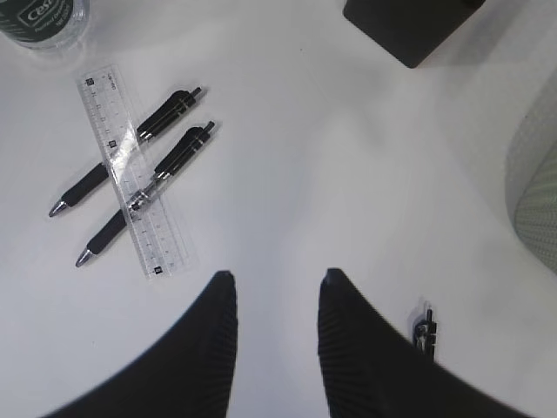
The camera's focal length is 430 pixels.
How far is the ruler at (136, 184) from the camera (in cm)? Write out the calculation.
True size ≈ 17.0 cm
Edge pixels: (93, 71), (170, 274)
Size in the image = √((170 - 93)² + (274 - 71)²) = 217 px
Distance from the camera = focal length · true size / size in the image = 430 · 17.0 / 217 = 33.7 cm
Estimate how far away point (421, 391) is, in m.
0.07
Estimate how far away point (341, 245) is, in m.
0.33
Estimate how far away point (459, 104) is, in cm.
34.5
